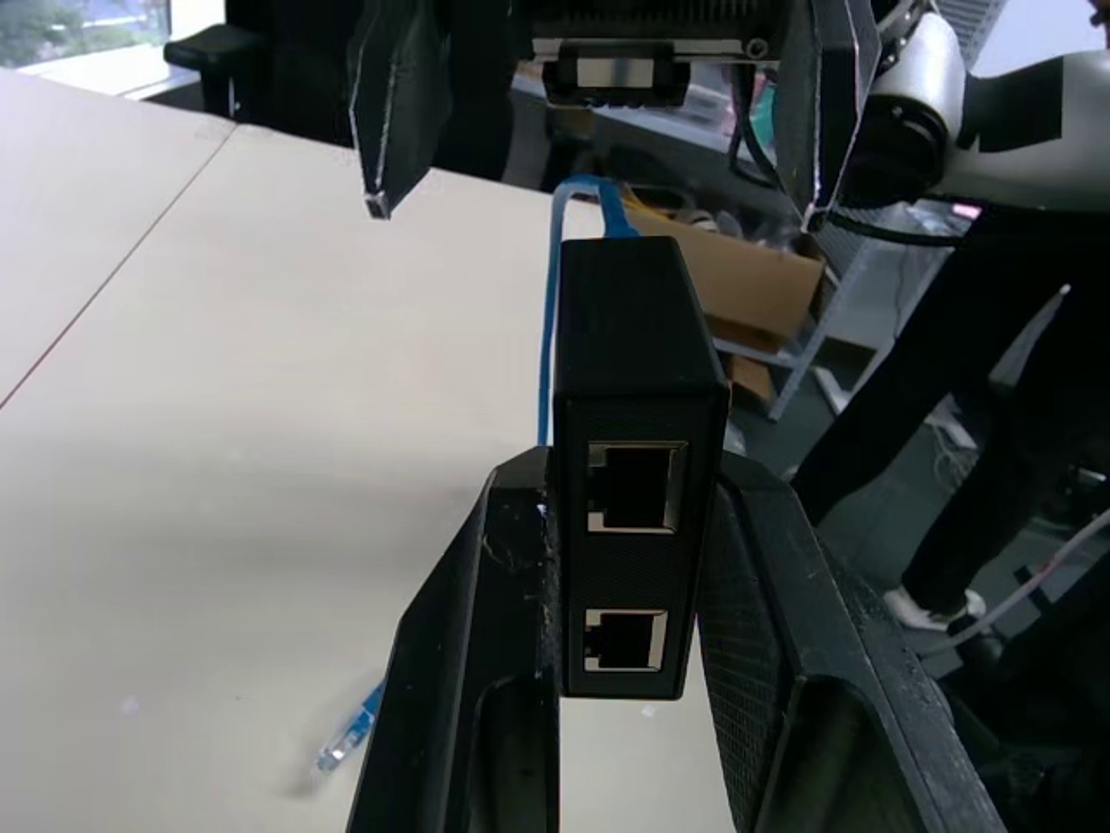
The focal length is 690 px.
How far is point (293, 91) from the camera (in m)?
0.967
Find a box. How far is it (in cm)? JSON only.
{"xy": [633, 432], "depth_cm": 7.9}
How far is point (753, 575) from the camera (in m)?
0.067
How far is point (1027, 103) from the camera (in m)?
0.275
